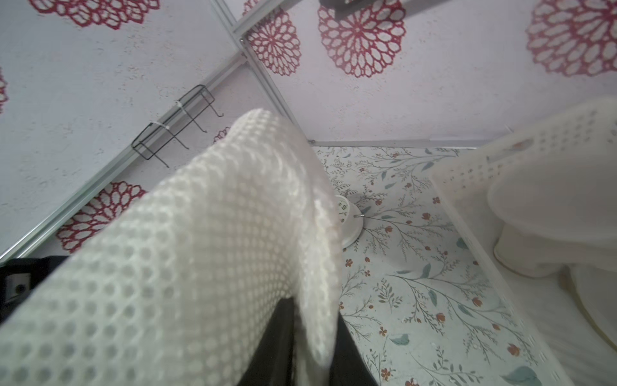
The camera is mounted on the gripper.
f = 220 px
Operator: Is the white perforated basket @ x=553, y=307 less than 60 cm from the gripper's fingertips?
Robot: Yes
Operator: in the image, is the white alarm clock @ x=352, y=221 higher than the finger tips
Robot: Yes.
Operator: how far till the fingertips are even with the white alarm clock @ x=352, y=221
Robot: About 13.0 in.
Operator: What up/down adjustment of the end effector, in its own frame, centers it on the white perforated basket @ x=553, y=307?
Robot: It's 6.0 in down.
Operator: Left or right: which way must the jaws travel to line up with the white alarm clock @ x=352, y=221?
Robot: It's right for the white alarm clock @ x=352, y=221.
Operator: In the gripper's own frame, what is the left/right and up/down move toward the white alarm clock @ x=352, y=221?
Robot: It's 3.8 in right and 7.1 in down in the gripper's frame.
